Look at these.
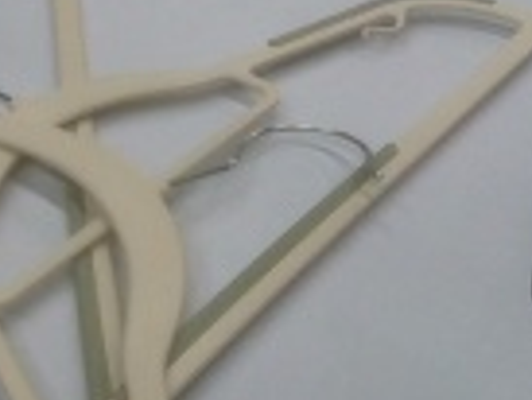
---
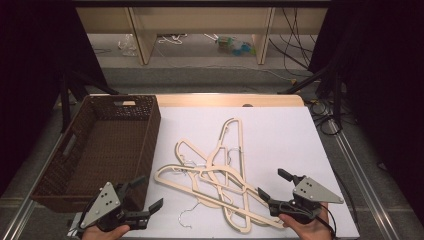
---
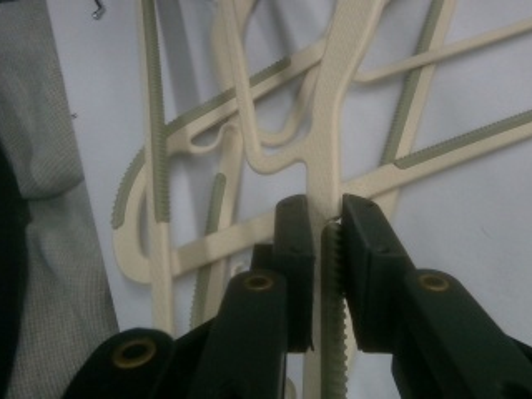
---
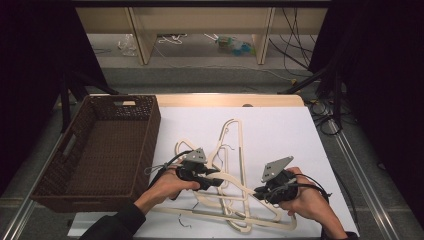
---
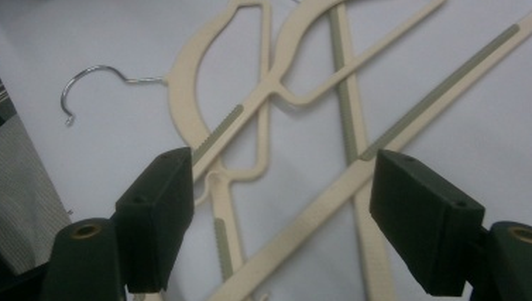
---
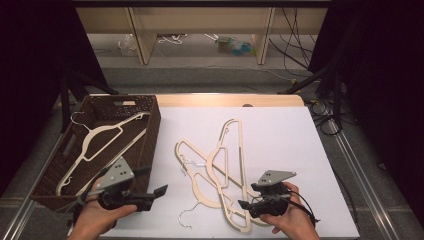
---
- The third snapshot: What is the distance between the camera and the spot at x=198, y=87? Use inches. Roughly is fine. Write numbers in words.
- Eight inches
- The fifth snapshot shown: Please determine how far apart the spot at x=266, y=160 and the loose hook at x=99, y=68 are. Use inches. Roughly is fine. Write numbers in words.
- Six inches
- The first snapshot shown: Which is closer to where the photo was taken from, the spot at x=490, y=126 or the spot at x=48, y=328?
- The spot at x=48, y=328
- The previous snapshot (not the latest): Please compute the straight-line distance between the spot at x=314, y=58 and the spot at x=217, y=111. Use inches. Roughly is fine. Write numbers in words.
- Three inches
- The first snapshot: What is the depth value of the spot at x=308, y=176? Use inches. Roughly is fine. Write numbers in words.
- Twelve inches
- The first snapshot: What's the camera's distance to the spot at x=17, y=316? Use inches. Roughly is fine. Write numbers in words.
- Ten inches
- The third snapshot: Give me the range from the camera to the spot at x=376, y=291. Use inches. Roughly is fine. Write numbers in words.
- Three inches
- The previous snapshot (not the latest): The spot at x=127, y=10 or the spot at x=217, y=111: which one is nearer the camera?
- The spot at x=217, y=111
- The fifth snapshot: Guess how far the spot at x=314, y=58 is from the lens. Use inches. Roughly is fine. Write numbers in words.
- Eight inches
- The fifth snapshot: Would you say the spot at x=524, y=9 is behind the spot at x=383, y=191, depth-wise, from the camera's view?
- Yep
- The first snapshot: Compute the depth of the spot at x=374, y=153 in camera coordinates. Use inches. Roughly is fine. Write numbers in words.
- Thirteen inches
